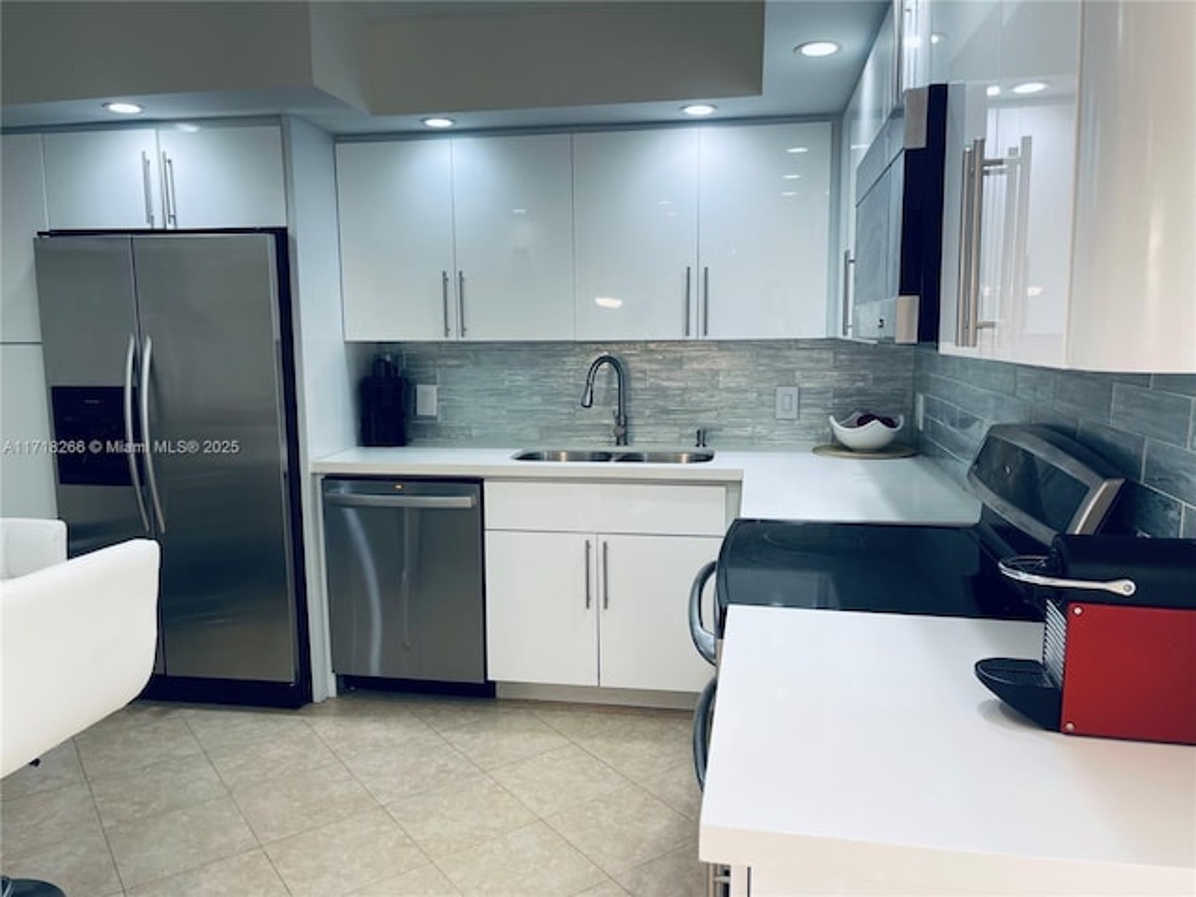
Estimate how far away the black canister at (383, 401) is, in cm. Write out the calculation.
Endpoints: (383, 354), (383, 447)
True size ≈ 37.2 cm
Apparent size = 447 - 354 = 93 px
Focal length ≈ 860 px
Distance from the camera = focal length · true size / apparent size = 860 · 37.2 / 93 = 344.0 cm
